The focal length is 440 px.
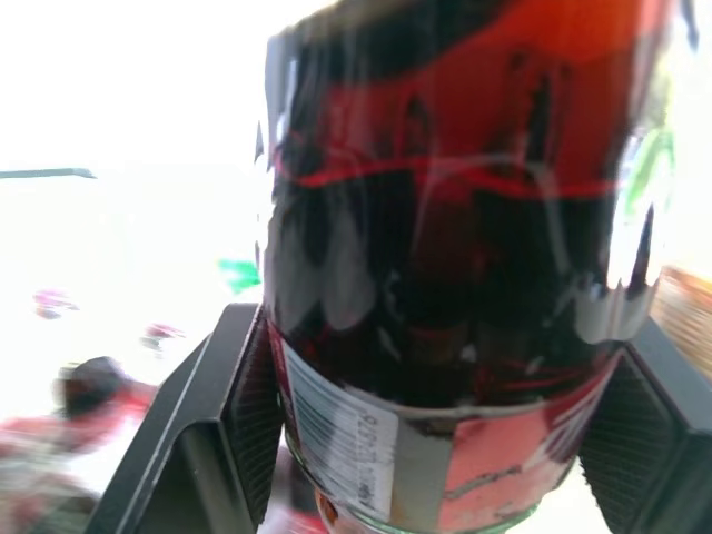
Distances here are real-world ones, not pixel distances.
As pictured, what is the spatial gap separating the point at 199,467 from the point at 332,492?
0.069ft

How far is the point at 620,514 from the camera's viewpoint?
0.064 meters

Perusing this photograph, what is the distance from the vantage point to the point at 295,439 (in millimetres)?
69

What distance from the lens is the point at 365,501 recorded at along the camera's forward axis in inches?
2.51

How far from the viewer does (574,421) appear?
0.060 metres

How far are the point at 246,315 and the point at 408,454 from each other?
3.4cm

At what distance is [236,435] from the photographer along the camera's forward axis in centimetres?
6.1

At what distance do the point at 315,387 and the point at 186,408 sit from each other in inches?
0.69

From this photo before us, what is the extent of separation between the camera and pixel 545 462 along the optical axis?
62mm

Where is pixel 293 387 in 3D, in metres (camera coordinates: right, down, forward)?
(-0.008, 0.017, 0.063)

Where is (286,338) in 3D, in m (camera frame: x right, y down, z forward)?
(-0.009, 0.010, 0.060)

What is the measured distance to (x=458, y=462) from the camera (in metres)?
0.057

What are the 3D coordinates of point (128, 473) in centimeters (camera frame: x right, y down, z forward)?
(-2.8, 2.6, 5.5)

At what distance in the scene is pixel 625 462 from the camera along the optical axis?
2.52 inches

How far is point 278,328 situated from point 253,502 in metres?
0.029

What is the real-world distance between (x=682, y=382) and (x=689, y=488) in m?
0.013

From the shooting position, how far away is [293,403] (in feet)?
0.213
